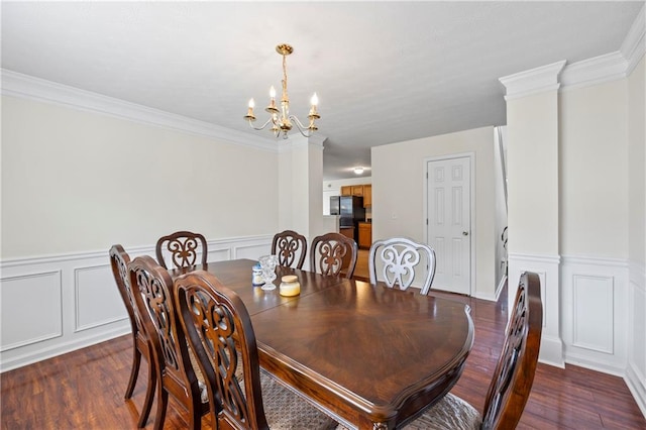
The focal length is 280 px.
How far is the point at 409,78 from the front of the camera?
228cm

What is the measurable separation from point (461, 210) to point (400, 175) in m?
1.05

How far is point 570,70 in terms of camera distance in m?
2.15

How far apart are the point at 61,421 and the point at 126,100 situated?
2.58 metres

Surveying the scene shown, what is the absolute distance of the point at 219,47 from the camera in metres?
1.85

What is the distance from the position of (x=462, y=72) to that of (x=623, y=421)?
7.99ft

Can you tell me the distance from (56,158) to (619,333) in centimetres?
467

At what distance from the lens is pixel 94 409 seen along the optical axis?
5.74ft

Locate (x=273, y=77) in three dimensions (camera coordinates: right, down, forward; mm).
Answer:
(-393, -1084, 2236)

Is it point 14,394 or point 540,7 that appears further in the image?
point 14,394

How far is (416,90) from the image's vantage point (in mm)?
2518

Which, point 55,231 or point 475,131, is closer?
point 55,231

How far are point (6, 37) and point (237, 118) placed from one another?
1.82 metres

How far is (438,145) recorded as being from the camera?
4.05 metres

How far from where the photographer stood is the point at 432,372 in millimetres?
864

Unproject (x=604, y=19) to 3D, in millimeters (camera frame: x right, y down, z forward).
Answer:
(1590, -1105, 1607)

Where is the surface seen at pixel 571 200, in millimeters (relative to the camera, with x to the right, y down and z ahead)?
(1943, -114, 2219)

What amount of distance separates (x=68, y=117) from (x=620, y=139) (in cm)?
445

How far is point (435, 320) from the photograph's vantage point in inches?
49.3

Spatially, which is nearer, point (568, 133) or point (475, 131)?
point (568, 133)

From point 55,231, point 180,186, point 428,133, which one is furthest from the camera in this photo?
point 428,133

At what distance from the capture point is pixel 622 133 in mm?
2055

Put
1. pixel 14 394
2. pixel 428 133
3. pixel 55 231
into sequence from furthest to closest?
pixel 428 133, pixel 55 231, pixel 14 394
